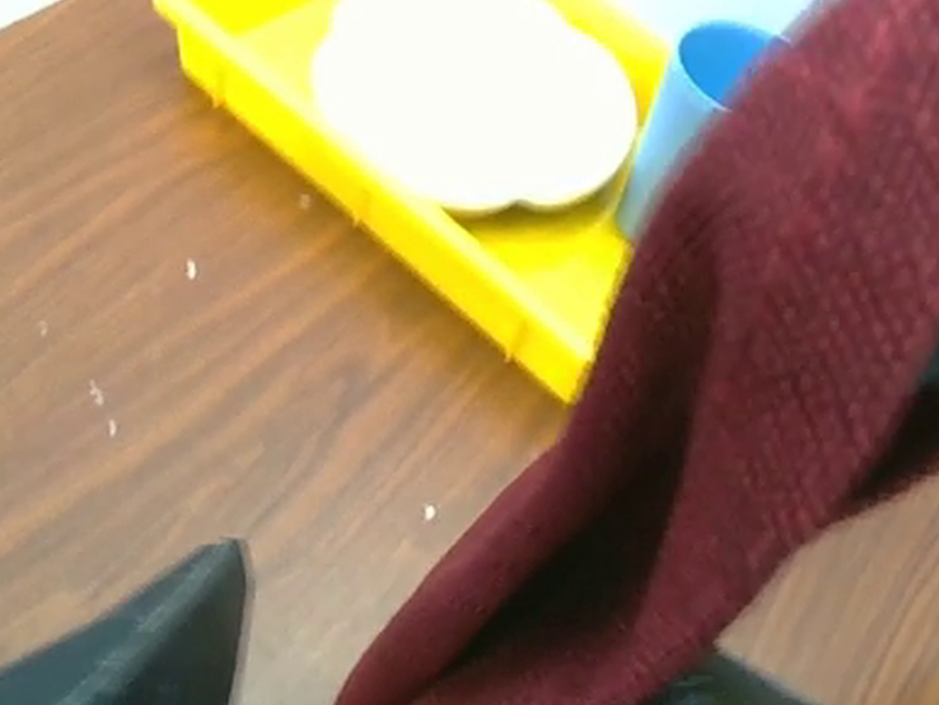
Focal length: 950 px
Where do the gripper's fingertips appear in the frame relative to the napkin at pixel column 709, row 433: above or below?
below
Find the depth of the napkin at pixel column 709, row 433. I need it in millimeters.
64
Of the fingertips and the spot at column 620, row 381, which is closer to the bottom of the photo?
the fingertips
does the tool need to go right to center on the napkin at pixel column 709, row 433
yep
